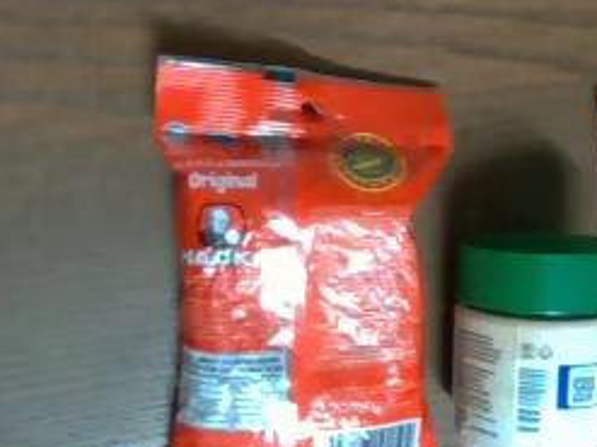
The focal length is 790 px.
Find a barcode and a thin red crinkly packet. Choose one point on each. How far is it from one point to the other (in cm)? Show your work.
Barcode: at (390, 440), depth ≈ 31.2 cm
Thin red crinkly packet: at (305, 151), depth ≈ 29.3 cm
Gap across the image ≈ 11.8 cm
Depth gap = 31.2 - 29.3 = 1.9 cm
Total distance = sqrt(gap across the image^2 + depth gap^2) = sqrt(11.8^2 + 1.9^2) = 12.0 cm
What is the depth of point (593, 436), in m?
0.295
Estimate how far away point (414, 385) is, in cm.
31.1
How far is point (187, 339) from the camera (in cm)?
29.6
